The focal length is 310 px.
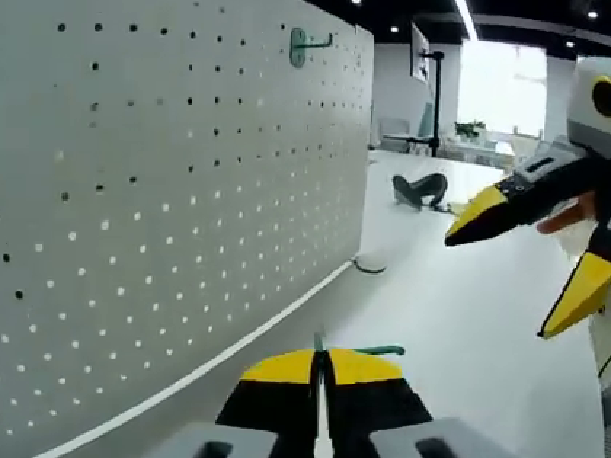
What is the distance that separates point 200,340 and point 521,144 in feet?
18.24

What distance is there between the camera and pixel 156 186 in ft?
0.66

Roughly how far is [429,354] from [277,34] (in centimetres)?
37.6

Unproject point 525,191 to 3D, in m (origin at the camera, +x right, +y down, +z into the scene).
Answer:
(0.138, -0.021, 0.155)

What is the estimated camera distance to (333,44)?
0.33m

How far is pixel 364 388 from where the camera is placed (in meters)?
0.07

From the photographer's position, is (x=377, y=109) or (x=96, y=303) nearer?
(x=96, y=303)

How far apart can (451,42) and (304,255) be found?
5828mm

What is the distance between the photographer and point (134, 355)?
21.2cm

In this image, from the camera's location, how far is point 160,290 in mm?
225

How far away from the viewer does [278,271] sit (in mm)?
352

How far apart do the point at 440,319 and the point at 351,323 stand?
0.12 metres

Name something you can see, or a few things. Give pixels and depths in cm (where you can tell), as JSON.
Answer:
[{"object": "green hook", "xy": [378, 351]}, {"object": "pegboard", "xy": [120, 213], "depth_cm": 18.3}]

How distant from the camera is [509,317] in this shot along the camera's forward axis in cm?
35.4

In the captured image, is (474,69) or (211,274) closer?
(211,274)

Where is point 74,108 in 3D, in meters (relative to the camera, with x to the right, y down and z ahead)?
(-0.140, -0.069, 0.136)

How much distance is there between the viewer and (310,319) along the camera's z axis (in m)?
0.38

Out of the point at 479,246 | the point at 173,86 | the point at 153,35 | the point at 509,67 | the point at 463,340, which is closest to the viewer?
the point at 153,35
